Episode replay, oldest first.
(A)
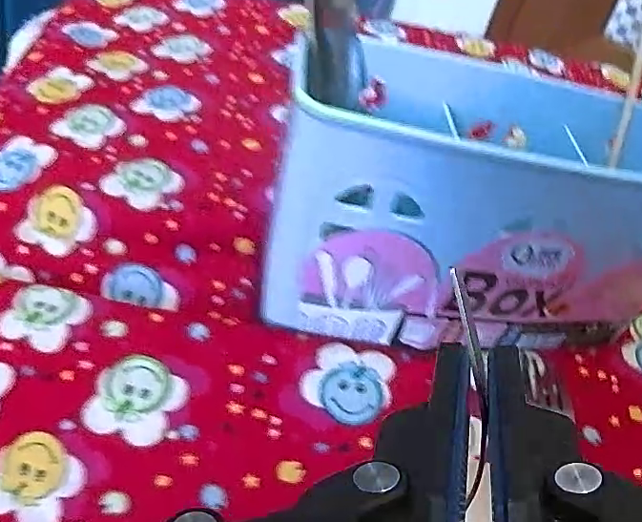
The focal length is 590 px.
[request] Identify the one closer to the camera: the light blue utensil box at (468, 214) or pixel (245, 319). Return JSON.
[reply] {"answer": "light blue utensil box at (468, 214)"}
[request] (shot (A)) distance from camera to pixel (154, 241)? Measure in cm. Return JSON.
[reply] {"answer_cm": 28.4}
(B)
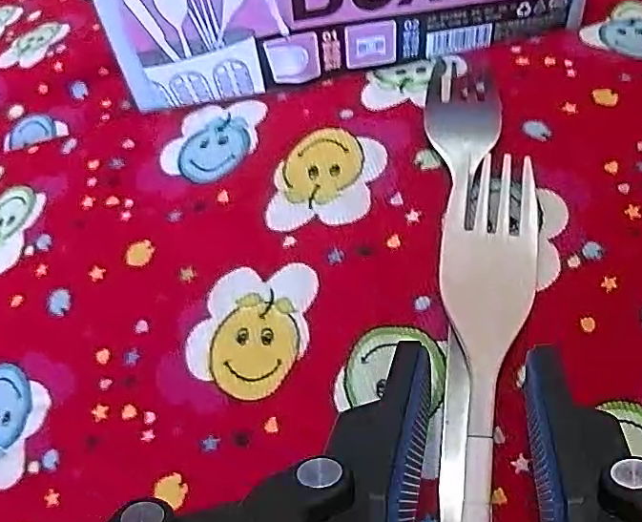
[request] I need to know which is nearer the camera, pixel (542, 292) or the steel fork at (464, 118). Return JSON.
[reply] {"answer": "pixel (542, 292)"}
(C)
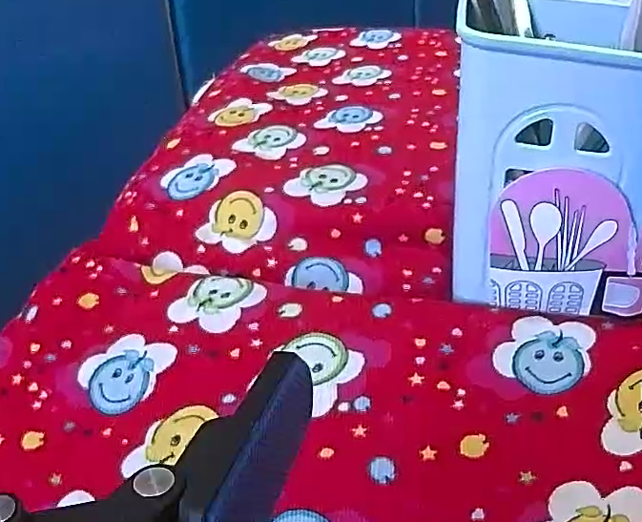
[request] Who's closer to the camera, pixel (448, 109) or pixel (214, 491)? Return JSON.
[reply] {"answer": "pixel (214, 491)"}
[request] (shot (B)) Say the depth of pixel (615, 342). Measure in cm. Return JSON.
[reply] {"answer_cm": 13.1}
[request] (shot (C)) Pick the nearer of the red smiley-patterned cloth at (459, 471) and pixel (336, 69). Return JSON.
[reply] {"answer": "red smiley-patterned cloth at (459, 471)"}
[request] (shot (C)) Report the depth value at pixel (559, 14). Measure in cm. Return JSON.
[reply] {"answer_cm": 20.0}
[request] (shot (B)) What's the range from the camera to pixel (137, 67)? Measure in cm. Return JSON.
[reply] {"answer_cm": 20.3}
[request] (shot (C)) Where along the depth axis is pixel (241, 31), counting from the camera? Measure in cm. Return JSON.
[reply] {"answer_cm": 73.8}
